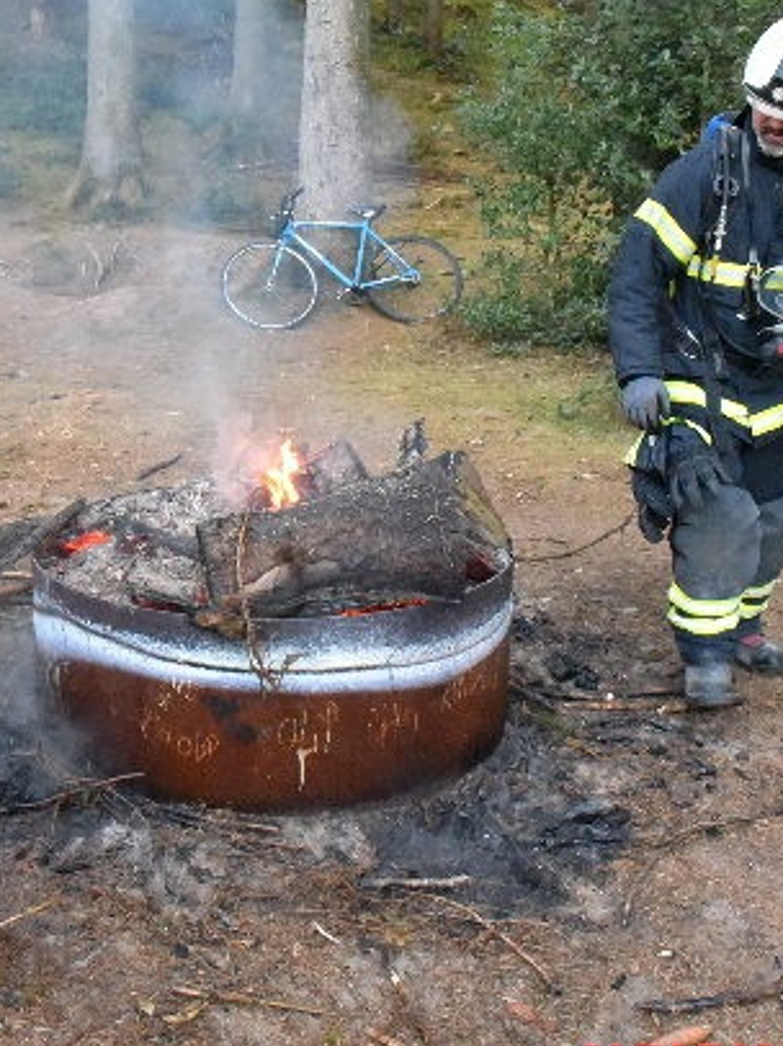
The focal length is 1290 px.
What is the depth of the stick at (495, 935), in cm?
353.7
